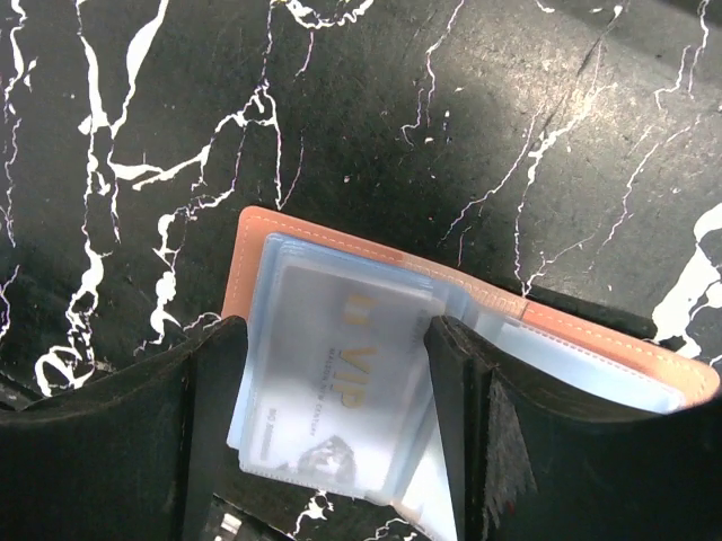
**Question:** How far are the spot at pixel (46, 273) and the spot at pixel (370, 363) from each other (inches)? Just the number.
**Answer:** 5.7

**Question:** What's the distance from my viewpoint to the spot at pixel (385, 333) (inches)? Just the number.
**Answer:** 5.9

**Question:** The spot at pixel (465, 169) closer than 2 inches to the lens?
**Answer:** No

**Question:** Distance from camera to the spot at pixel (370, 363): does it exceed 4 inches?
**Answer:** Yes

